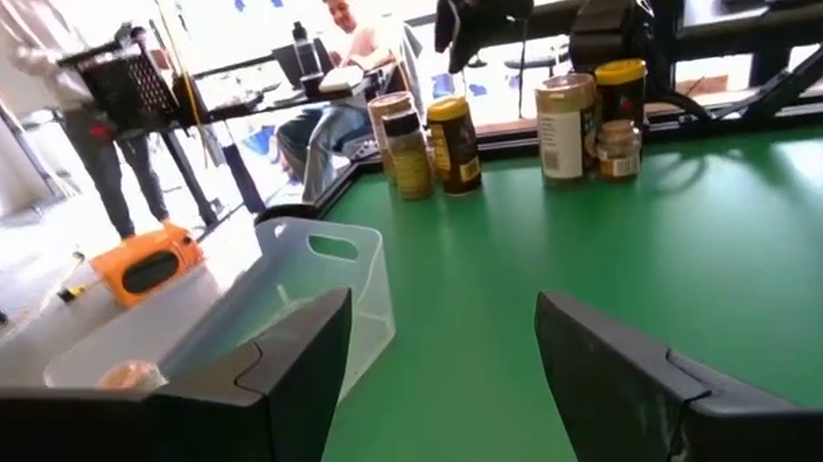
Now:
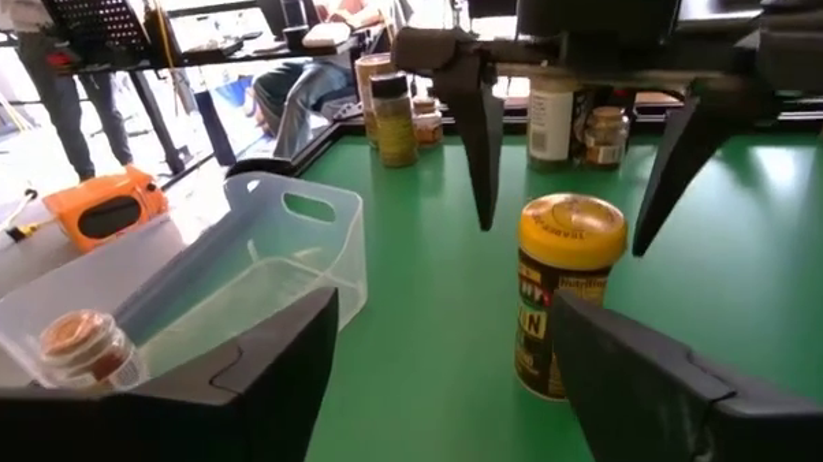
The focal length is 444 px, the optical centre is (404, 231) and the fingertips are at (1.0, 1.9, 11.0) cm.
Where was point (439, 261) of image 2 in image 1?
[462, 288]
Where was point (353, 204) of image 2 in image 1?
[373, 240]
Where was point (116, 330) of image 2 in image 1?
[161, 378]
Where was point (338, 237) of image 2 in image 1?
[361, 273]
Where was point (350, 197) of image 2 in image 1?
[370, 234]
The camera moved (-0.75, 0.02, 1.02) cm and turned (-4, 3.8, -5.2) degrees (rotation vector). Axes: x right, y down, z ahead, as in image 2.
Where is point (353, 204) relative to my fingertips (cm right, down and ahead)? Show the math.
Same point in image 1: (373, 240)
Lens distortion: small
With the camera's turn undone = (373, 240) rotated by (4, -3.8, 5.2) degrees = (344, 205)
Shift in x = 344 - 353 = -9 px, too small to triangulate
Depth: about 30.8 cm
Right of the camera = (x - centre x) * depth / focal length = (353 - 404) * 30.8 / 444 = -3.5 cm
Down from the camera = (y - centre y) * depth / focal length = (204 - 231) * 30.8 / 444 = -1.9 cm
From the fingertips = (right, down, depth) - fingertips = (-3.5, -1.9, 30.8) - (1.0, 1.9, 11.0) = (-4.5, -3.8, 19.8) cm
Between the fingers? no
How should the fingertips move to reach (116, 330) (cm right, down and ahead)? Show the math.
Same point in image 1: (161, 378)
Lens distortion: small
With the camera's turn undone = (161, 378) rotated by (4, -3.8, 5.2) degrees = (115, 325)
Shift in y = 325 - 330 = -5 px, too small to triangulate
Depth: about 27.1 cm
Right of the camera: about -17.8 cm
Down from the camera: about 6.1 cm
From the fingertips = (right, down, depth) - fingertips = (-17.8, 6.1, 27.1) - (1.0, 1.9, 11.0) = (-18.8, 4.2, 16.1) cm
Between the fingers? no
